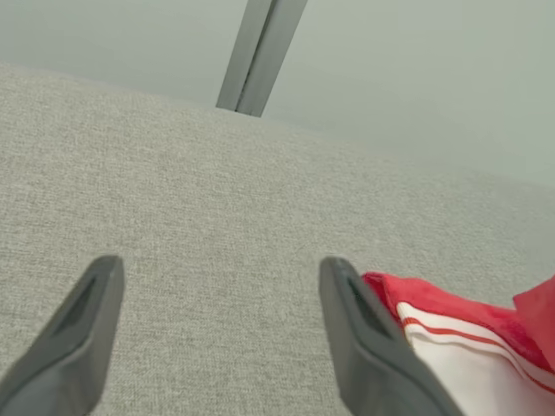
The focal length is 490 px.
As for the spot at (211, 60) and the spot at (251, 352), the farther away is the spot at (211, 60).
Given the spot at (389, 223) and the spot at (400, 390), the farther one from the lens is the spot at (389, 223).
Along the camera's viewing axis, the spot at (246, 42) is 692 millimeters out.
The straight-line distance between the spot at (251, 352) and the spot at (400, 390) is 145 millimeters.
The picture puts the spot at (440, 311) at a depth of 230 millimeters.
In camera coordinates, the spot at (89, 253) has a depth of 220 millimeters.
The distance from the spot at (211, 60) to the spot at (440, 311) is 550 millimeters.
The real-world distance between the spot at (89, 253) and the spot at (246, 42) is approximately 537 millimeters.
